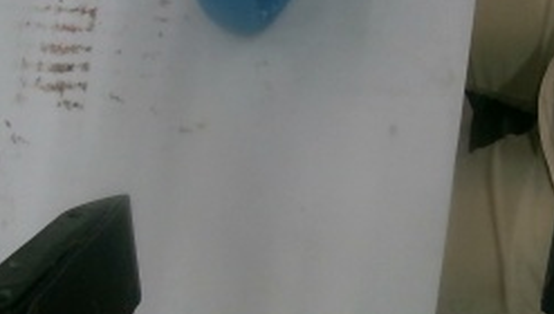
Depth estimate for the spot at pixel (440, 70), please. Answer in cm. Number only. 29
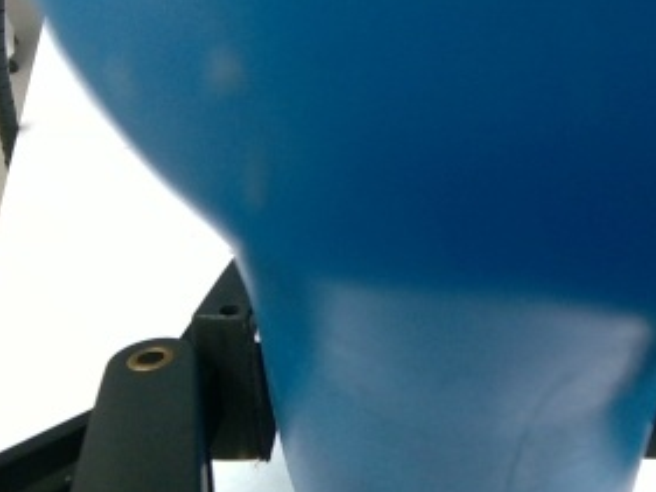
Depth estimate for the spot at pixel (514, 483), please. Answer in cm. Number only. 7
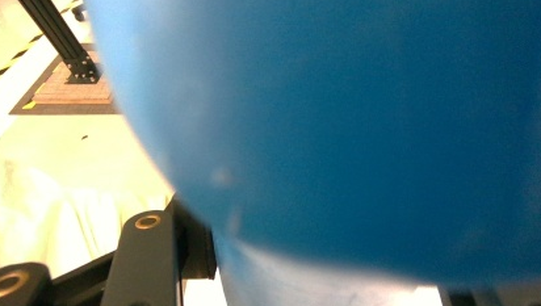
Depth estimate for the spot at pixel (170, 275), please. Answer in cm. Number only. 6
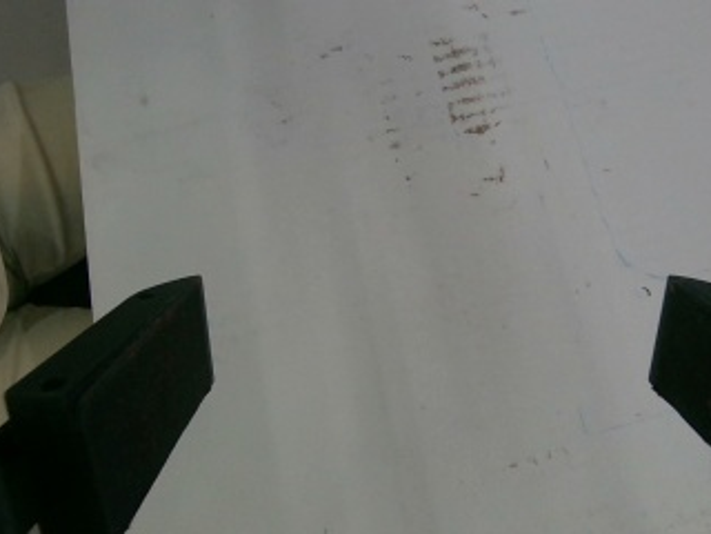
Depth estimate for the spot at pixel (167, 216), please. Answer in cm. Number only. 28
